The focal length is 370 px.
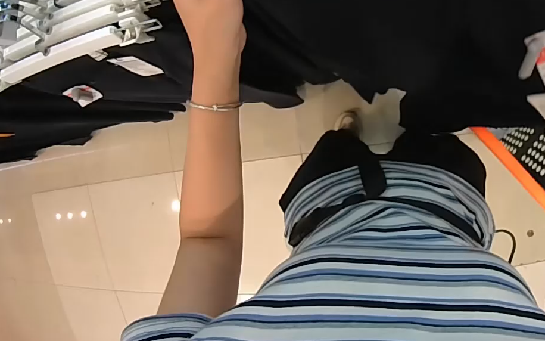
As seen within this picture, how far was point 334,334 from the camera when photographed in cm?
21.6

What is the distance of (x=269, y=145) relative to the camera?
1553 mm

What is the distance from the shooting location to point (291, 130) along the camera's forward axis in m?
1.53

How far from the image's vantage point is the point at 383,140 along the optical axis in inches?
56.29

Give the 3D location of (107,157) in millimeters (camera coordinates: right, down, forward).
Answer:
(-884, -66, 1813)

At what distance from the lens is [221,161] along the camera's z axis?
34.0cm

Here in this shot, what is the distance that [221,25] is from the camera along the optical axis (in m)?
0.26

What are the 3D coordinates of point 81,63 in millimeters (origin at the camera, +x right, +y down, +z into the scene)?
(-336, -177, 551)

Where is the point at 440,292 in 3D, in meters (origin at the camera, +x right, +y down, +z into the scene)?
(0.111, 0.084, 0.221)

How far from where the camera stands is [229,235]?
383 mm

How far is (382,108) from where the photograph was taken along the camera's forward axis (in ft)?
4.57

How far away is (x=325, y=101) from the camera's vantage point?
1.42 meters

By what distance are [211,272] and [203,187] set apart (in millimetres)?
80

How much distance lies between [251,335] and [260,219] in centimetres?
139.0
